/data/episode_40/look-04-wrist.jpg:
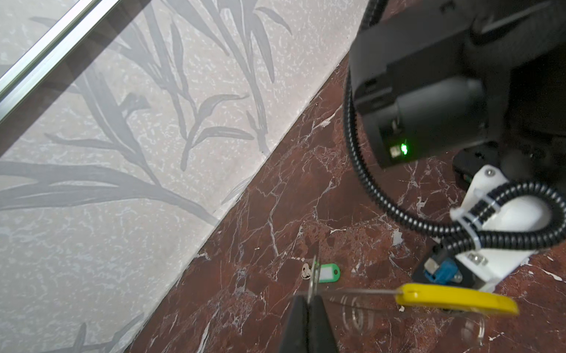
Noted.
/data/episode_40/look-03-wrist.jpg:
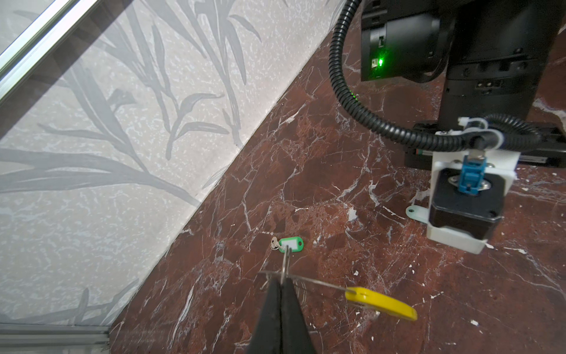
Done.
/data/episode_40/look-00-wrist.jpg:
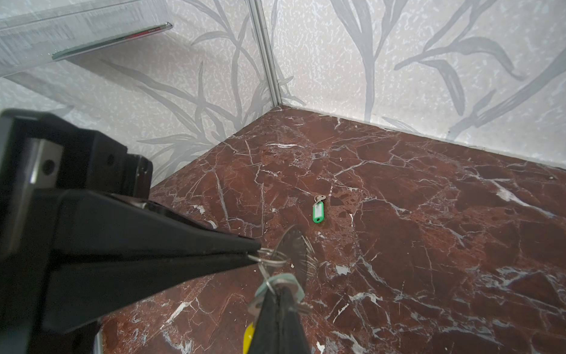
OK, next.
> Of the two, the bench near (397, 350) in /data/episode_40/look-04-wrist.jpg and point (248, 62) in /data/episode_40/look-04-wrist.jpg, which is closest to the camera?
the bench near (397, 350) in /data/episode_40/look-04-wrist.jpg
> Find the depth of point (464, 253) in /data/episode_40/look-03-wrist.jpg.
8.6 in
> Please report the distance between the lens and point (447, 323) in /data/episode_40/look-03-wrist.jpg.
7.9 in
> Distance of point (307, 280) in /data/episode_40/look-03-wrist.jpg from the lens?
11.2 in
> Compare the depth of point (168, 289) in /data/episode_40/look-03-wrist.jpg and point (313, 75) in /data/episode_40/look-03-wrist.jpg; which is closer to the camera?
point (168, 289) in /data/episode_40/look-03-wrist.jpg
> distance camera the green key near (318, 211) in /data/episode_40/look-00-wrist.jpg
15.7 in
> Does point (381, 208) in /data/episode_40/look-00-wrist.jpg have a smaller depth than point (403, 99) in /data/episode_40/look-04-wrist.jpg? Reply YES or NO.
NO
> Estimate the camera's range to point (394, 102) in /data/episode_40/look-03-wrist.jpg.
14.4 in
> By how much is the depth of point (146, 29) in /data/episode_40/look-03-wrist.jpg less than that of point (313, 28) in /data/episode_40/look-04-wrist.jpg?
8.2 in
